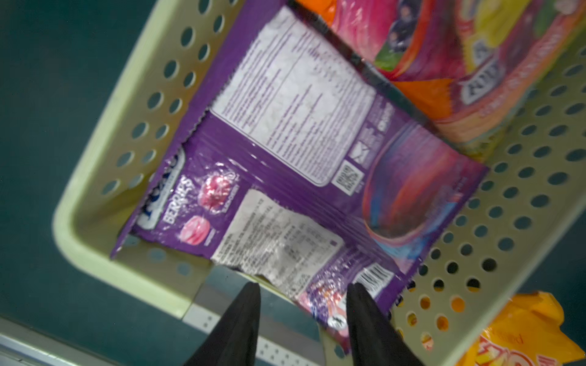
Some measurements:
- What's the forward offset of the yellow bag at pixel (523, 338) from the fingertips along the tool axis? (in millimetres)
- About 33 millimetres, forward only.
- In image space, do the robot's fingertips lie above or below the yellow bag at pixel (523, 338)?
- In the 2D image, the robot's fingertips are above the yellow bag at pixel (523, 338).
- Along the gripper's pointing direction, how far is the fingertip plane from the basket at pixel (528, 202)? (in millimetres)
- It's 48 millimetres.
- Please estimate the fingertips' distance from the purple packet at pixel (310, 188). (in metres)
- Approximately 0.047 metres.
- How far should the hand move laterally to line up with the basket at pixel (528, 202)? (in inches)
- I'd say 5.7 inches right.
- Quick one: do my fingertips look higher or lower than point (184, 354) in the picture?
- In the picture, the fingertips appear higher than point (184, 354).
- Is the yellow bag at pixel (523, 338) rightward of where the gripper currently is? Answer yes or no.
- Yes.
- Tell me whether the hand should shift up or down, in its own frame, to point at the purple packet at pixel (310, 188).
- Move up.
